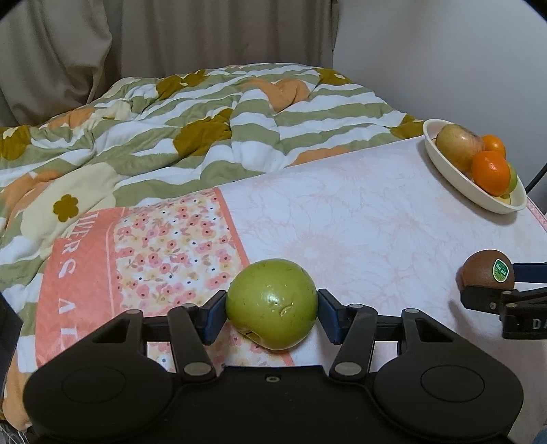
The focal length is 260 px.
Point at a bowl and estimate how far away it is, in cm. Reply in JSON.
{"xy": [453, 175], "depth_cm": 24.4}
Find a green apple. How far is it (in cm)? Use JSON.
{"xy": [272, 298], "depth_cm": 12.4}
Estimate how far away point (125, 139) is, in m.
0.581
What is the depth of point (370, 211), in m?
0.233
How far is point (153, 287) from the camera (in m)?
0.176
